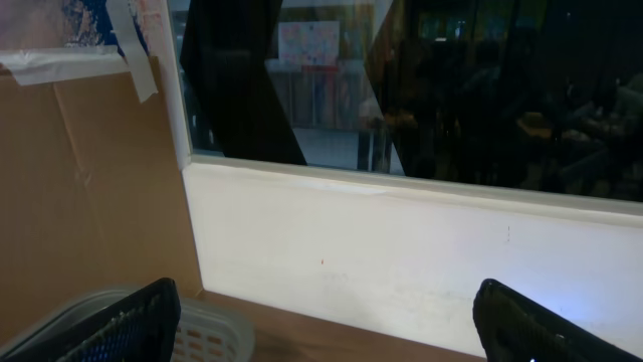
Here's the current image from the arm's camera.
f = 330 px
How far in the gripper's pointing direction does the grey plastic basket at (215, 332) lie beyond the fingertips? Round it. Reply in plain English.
The grey plastic basket lies ahead of the gripper tips, along the gripper axis, by 25 centimetres.
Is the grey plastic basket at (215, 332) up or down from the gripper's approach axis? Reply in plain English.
For pointing at the grey plastic basket at (215, 332), the required vertical shift in the tool frame is down.
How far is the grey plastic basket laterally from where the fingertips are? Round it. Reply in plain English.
The TCP must translate sideways to align with the grey plastic basket, by 15 centimetres left.
